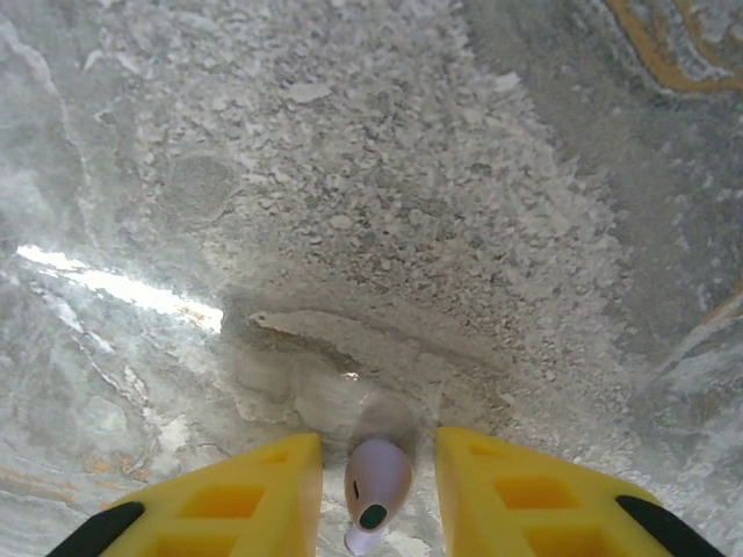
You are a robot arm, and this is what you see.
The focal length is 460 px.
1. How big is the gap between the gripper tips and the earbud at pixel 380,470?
Around 7 millimeters
